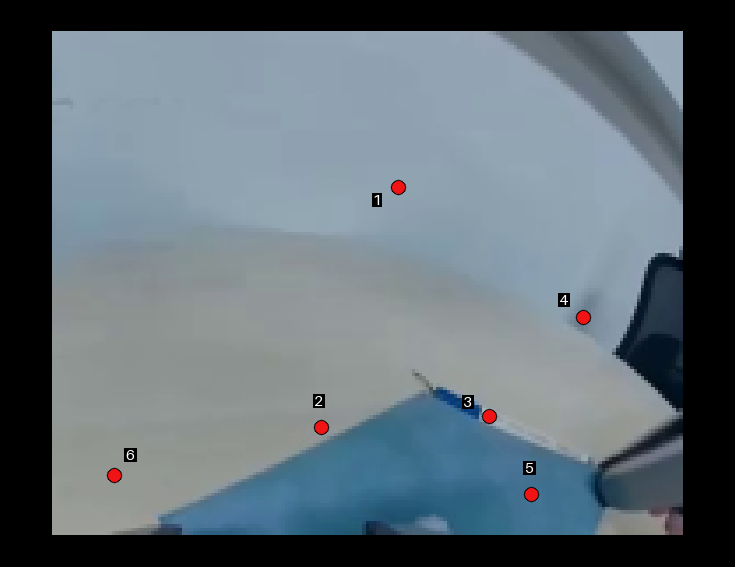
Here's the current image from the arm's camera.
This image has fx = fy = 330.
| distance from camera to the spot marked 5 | 0.180 metres |
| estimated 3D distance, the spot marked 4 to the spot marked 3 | 1.460 metres |
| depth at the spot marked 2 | 0.202 metres |
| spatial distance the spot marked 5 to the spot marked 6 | 0.250 metres |
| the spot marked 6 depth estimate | 0.117 metres |
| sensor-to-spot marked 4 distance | 1.424 metres |
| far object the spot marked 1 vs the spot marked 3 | the spot marked 1 |
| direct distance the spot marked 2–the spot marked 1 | 0.723 metres |
